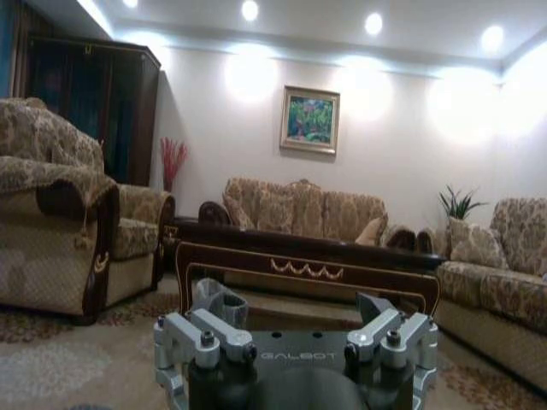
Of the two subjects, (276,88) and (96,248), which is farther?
(276,88)

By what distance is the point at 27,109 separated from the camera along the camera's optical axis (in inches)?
70.20

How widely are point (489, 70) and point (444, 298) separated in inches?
113.46

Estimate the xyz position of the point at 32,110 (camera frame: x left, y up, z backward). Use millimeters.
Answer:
(1613, 491, -1815)

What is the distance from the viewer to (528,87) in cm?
325.1

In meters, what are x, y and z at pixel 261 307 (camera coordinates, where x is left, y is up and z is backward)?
(0.128, -0.619, -2.344)

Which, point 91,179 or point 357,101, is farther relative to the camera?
point 357,101

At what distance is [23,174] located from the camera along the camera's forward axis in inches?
56.87

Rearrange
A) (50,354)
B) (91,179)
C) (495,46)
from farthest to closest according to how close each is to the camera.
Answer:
(495,46), (91,179), (50,354)

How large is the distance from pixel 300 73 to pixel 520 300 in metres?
3.105

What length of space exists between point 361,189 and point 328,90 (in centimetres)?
110.4

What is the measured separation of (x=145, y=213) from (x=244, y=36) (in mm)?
2474

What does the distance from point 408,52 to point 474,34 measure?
0.724m

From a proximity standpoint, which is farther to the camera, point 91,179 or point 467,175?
point 467,175

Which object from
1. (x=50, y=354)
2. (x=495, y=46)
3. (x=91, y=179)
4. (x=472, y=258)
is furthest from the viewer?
(x=495, y=46)

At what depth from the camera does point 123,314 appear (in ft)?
5.882

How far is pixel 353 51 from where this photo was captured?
3804 millimetres

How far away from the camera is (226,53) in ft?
12.720

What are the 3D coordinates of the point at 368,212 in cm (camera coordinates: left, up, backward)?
(-113.5, -2.3, -338.7)

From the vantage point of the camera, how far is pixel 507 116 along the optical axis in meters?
3.532

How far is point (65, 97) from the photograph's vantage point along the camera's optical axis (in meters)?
3.483

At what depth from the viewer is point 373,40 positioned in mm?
3632

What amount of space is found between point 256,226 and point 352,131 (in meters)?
1.669
